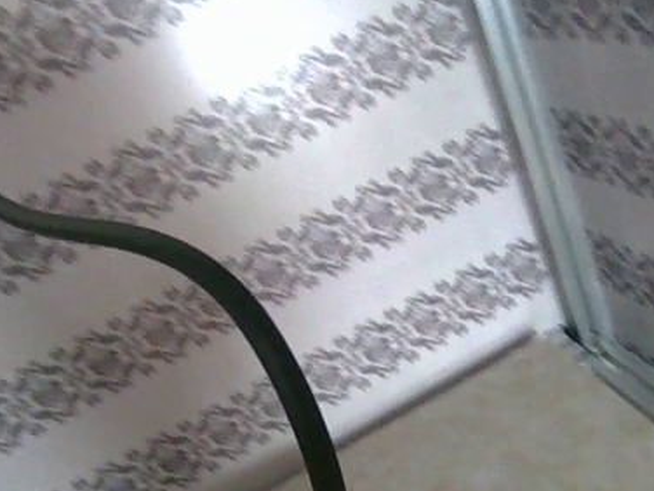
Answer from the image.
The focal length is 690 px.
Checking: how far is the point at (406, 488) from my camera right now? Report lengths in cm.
62.7
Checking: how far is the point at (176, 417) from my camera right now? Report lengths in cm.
67.7
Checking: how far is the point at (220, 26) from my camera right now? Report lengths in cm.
57.6
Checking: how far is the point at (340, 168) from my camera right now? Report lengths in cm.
64.1
